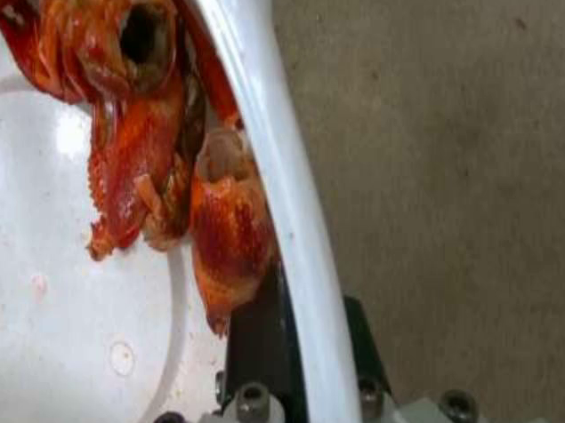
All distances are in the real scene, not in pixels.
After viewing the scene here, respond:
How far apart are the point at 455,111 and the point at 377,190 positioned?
15.0 centimetres

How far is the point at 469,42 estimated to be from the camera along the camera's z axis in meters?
0.672

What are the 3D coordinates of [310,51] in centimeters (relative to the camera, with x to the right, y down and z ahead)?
(4.4, -19.6, 75.1)

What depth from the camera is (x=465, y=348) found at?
0.751 metres

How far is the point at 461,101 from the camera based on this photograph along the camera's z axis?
68.8cm

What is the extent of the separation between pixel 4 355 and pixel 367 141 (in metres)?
0.648

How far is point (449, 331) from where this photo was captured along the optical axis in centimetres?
75.8

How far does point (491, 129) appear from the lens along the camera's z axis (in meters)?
0.675

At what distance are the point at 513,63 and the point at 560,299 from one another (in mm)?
271

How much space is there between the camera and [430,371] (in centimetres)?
79.1

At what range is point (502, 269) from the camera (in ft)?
2.308

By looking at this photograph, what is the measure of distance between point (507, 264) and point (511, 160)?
12.1 cm

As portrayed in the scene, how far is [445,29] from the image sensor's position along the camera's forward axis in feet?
2.235

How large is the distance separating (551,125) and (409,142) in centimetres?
19.1

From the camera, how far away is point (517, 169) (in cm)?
67.1

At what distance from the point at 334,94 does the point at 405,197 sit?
0.176 m

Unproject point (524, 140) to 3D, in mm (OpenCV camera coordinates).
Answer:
(345, -74, 661)

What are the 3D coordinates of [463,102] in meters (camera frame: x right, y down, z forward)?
(0.268, -0.120, 0.687)
